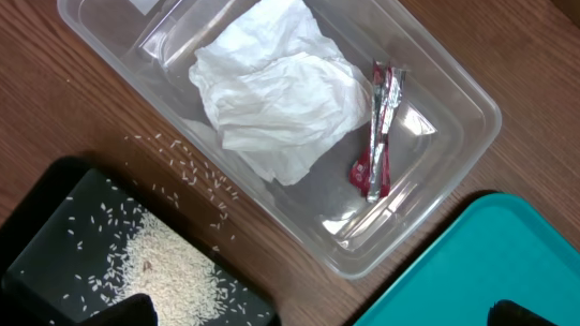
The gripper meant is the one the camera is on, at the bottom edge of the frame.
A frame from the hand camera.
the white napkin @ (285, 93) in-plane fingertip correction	left 3.7 cm and up 1.0 cm
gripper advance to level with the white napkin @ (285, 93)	26.4 cm
